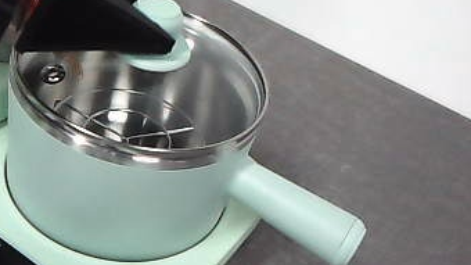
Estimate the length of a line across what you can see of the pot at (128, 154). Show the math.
True size ≈ 15.6 cm
Opposite edges: (184, 249), (190, 16)
Size in the image = √((190 - 184)² + (249 - 16)²) = 233 px
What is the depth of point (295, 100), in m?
0.653
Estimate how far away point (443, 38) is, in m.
0.686
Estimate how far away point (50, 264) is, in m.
0.370
